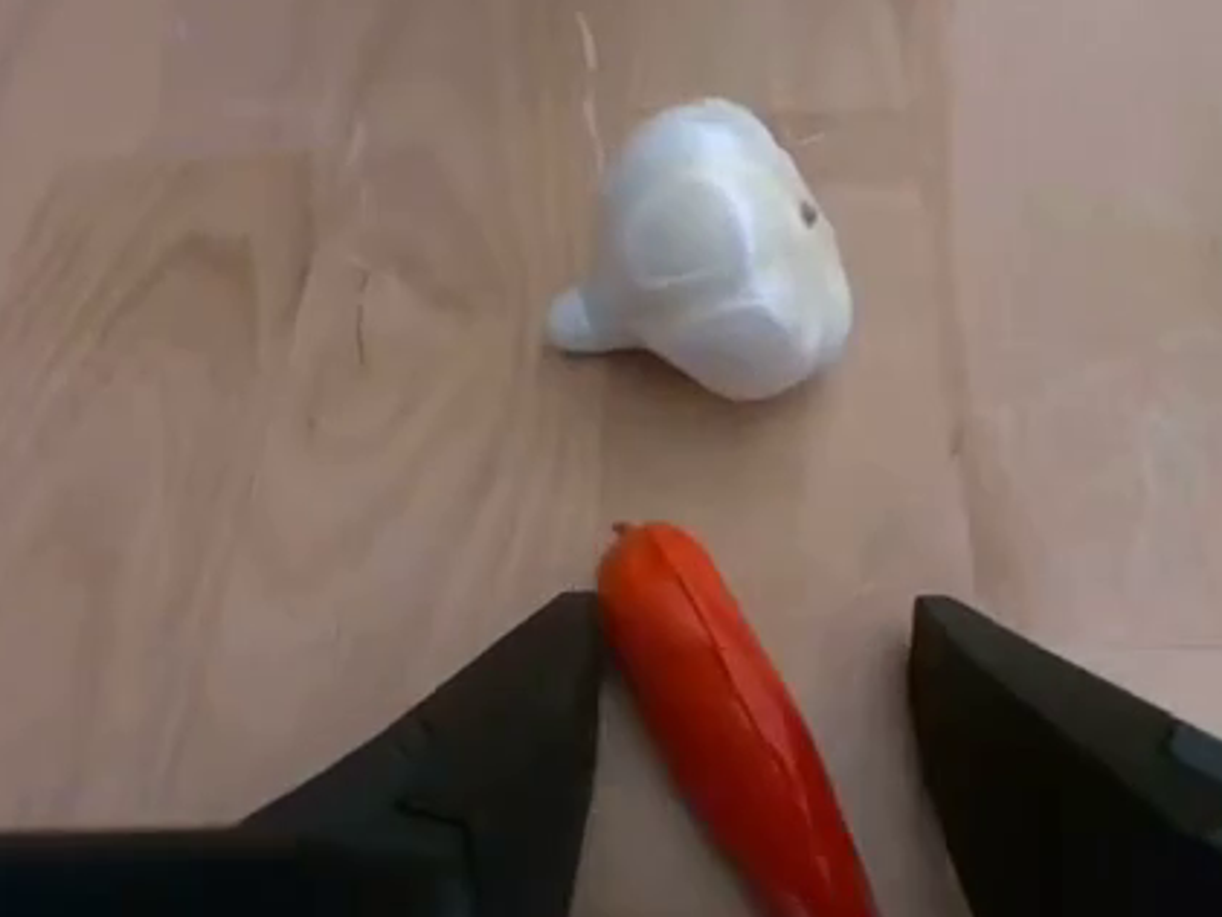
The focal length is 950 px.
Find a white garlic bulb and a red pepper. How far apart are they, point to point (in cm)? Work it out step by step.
White garlic bulb: pixel (715, 285), depth ≈ 9.0 cm
Red pepper: pixel (721, 718), depth ≈ 7.8 cm
Offset across the image ≈ 3.8 cm
Depth offset = 9.0 - 7.8 = 1.2 cm
Distance = sqrt(offset across the image^2 + depth offset^2) = sqrt(3.8^2 + 1.2^2) = 4.0 cm
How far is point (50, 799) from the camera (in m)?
0.089
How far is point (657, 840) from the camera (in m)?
0.082
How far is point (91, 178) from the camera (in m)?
0.125
